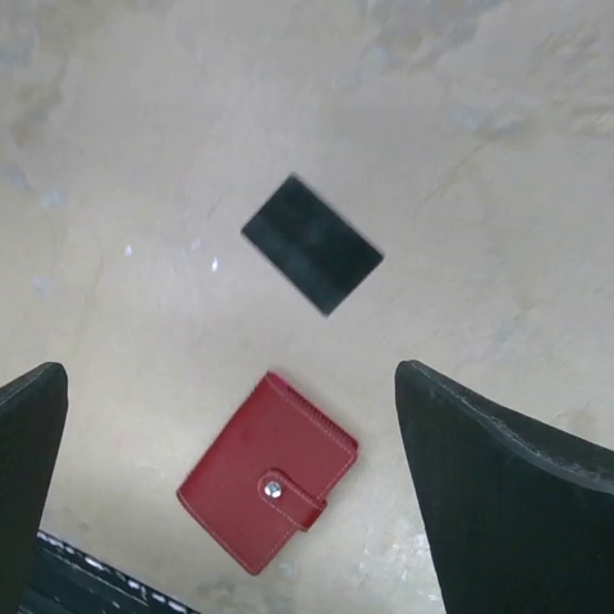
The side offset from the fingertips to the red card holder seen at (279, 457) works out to 0.029 metres right.
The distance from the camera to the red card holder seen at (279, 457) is 0.346 metres.
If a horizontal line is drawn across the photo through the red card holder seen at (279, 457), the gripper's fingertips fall above it.
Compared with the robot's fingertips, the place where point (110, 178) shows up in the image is higher.
